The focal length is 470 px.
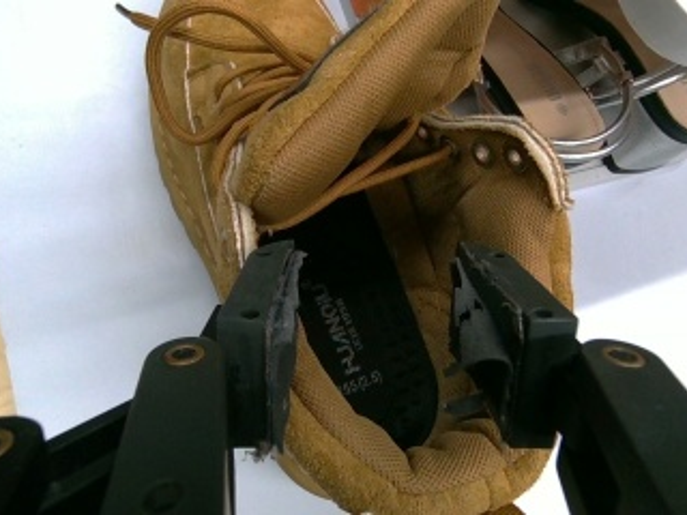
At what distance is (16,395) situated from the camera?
0.216 metres

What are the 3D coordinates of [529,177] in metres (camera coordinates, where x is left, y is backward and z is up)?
(-0.052, -0.132, 0.023)

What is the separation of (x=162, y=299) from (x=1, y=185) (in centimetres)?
10.0

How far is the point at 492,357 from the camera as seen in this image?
0.085 meters

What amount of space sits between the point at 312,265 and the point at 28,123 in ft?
0.565

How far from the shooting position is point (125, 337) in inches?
9.15

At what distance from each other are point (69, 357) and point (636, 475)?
0.241 metres

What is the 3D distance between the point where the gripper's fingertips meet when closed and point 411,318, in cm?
10.3

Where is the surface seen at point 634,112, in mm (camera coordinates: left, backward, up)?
(-181, -291, 90)

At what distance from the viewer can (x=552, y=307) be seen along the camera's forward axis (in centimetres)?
7.8

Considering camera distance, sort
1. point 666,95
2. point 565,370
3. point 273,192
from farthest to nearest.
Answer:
1. point 666,95
2. point 273,192
3. point 565,370

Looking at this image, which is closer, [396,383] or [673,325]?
[396,383]

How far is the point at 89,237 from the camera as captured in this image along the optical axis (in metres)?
0.238

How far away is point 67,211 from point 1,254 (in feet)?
0.121

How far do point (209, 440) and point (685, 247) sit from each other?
38.6cm

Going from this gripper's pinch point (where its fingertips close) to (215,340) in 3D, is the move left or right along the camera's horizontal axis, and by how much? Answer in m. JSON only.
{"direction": "left", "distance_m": 0.030}

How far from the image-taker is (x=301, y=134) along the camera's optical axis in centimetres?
9.8

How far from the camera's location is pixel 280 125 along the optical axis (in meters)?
0.096

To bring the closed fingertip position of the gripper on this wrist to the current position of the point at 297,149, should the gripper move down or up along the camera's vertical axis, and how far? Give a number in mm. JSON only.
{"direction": "up", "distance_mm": 30}

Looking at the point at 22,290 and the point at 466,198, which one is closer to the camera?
the point at 466,198

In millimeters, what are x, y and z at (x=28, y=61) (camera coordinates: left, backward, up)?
(172, -250, 108)

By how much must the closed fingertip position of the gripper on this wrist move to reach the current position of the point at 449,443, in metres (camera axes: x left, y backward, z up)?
(-0.021, -0.012, -0.043)

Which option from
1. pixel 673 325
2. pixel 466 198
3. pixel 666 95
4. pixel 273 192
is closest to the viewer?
pixel 273 192

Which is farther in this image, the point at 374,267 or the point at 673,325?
the point at 673,325

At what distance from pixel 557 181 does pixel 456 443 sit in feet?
0.243

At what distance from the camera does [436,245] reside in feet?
0.635

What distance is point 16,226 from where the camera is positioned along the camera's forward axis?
0.231 metres
